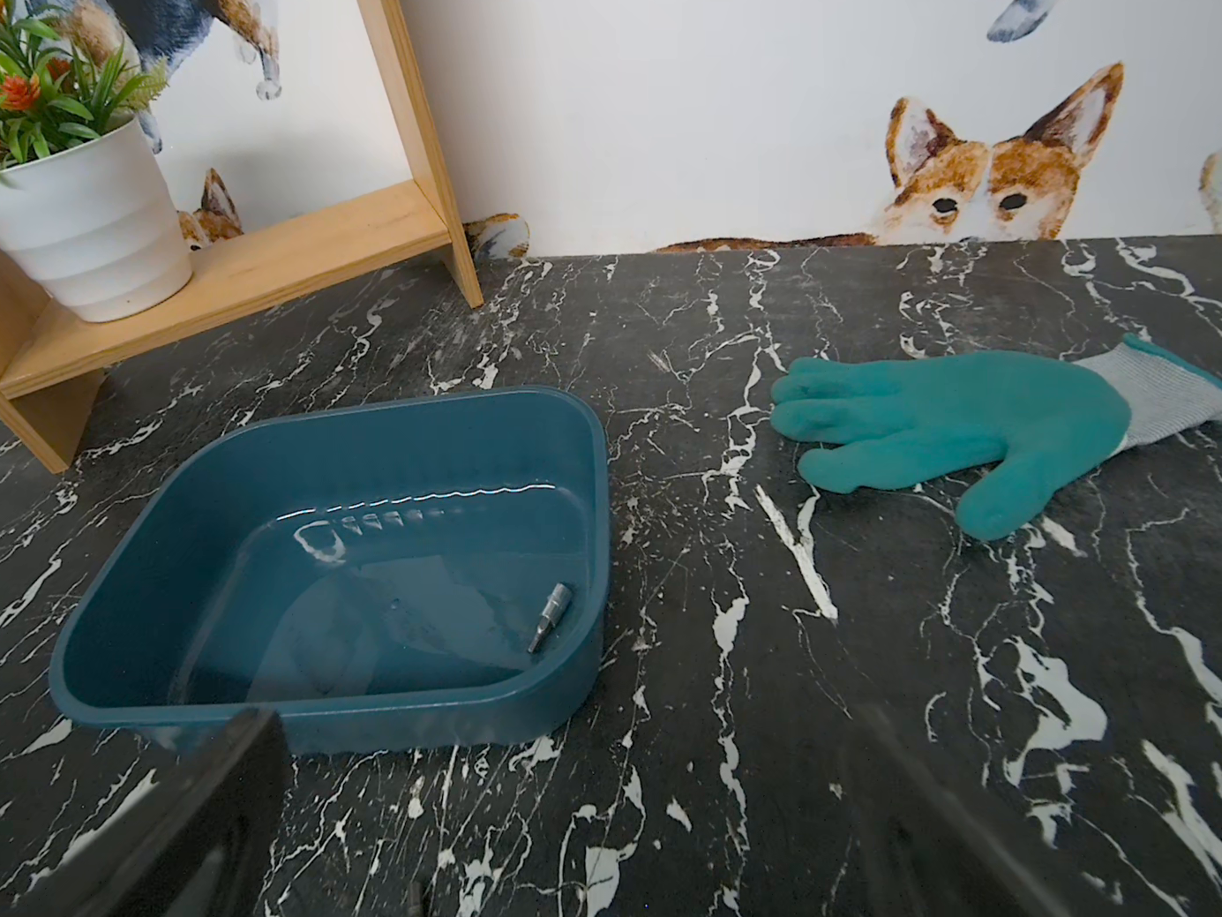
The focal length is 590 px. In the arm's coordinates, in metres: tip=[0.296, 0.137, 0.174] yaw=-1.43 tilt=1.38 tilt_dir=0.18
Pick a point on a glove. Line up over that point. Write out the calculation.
Glove: pixel (930, 417)
Going straight down, the gripper lands: below the picture
Gap right in the picture: about 0.175 m
Gap up in the picture: about 0.209 m
Picture right, in the arm's axes = (cos(yaw), sin(yaw)) = (cos(-1.43), sin(-1.43)) = (0.140, -0.990)
Picture up, in the arm's axes = (-sin(yaw), cos(yaw)) = (0.990, 0.140)
Move = gap right * picture right + gap up * picture up = 0.175 * (0.140, -0.990) + 0.209 * (0.990, 0.140) = (0.231, -0.144) m
New position = tip + move = (0.296, 0.137) + (0.231, -0.144) = (0.527, -0.007) m
Distance to move = sqrt(0.231^2 + (-0.144)^2) = 0.272 m
Lined up before moving (within 0.02 m)? 0.272 >= 0.02, so no
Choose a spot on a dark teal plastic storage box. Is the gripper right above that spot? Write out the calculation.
Dark teal plastic storage box: pixel (330, 579)
Going straight down, the gripper lands: below the picture
Gap right in the picture: about -0.169 m
Gap up in the picture: about 0.164 m
Picture right, in the arm's axes = (cos(yaw), sin(yaw)) = (cos(-1.43), sin(-1.43)) = (0.140, -0.990)
Picture up, in the arm's axes = (-sin(yaw), cos(yaw)) = (0.990, 0.140)
Move = gap right * picture right + gap up * picture up = -0.169 * (0.140, -0.990) + 0.164 * (0.990, 0.140) = (0.139, 0.190) m
New position = tip + move = (0.296, 0.137) + (0.139, 0.190) = (0.435, 0.327) m
Distance to move = sqrt(0.139^2 + 0.190^2) = 0.235 m
Lined up (within 0.02 m)? 0.235 >= 0.02, so no
